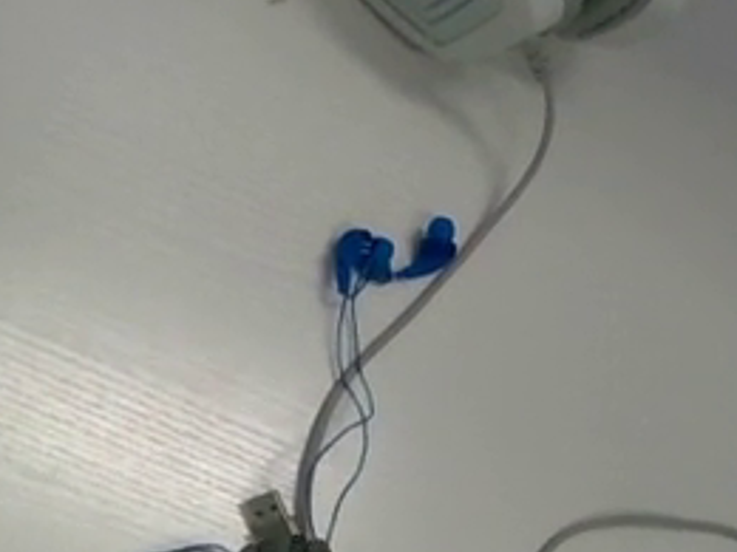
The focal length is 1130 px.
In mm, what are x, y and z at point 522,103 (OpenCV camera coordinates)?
(71, -78, 536)

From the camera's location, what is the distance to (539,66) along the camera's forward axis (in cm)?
54.6

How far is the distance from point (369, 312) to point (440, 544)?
100 mm

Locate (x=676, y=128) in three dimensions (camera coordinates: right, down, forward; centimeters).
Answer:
(15.3, -7.2, 58.0)

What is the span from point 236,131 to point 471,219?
0.113 meters

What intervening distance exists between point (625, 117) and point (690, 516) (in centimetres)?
19.5

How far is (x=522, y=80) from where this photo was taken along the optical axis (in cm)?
54.0

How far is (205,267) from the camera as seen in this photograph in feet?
1.431

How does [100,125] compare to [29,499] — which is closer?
[29,499]

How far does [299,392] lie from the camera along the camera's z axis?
440 millimetres

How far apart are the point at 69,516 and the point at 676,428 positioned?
28.9 cm

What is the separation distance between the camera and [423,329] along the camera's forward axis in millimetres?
476

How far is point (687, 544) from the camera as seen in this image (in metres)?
0.512

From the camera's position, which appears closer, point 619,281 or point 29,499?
point 29,499

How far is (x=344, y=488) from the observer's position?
1.435 ft

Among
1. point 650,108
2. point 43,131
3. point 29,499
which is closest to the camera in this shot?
point 29,499

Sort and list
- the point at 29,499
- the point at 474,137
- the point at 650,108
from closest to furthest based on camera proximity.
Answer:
the point at 29,499
the point at 474,137
the point at 650,108

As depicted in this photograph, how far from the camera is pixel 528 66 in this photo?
21.43 inches

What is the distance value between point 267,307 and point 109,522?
0.106m

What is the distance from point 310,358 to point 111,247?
0.089 m

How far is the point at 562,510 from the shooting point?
1.589ft

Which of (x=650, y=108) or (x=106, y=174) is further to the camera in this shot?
(x=650, y=108)

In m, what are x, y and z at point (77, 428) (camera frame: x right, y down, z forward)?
(-0.104, 0.055, 0.394)
